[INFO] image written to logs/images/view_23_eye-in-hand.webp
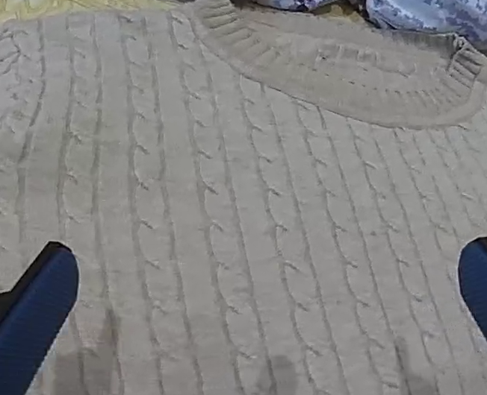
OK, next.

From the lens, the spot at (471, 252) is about 4.0 inches away.
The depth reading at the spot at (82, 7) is 9.4 inches.
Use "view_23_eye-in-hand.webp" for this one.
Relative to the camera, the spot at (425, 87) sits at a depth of 11.0 inches.
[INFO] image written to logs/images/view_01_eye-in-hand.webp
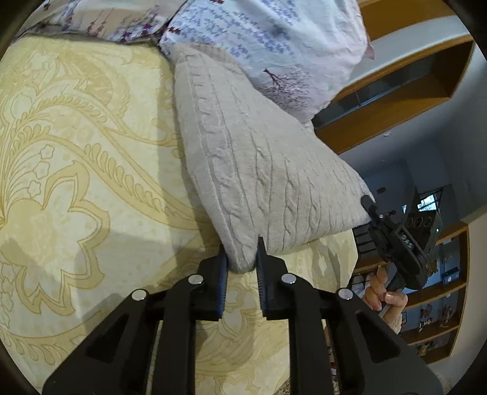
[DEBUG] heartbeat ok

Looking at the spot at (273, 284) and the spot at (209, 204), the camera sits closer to the spot at (273, 284).
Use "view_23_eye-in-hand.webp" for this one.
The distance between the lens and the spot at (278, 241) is 7.7 inches.
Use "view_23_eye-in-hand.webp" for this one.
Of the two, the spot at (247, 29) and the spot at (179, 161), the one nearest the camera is the spot at (179, 161).
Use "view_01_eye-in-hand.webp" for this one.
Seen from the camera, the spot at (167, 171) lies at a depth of 5.2 inches.
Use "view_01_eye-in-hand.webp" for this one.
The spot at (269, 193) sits 5.4 inches from the camera.
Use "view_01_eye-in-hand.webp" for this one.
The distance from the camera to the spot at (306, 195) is 6.1 inches.
